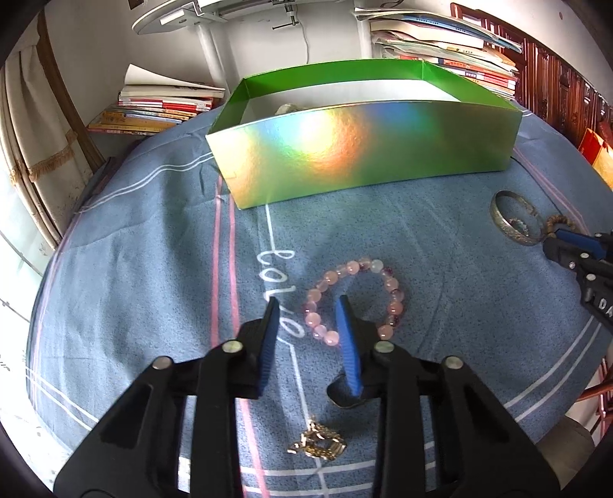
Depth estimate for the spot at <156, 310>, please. 5.7 in
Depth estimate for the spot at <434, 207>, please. 6.5 in
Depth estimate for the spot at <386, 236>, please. 6.1 in
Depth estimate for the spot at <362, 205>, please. 6.9 in
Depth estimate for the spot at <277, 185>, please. 7.0 in
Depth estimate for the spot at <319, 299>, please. 5.4 in
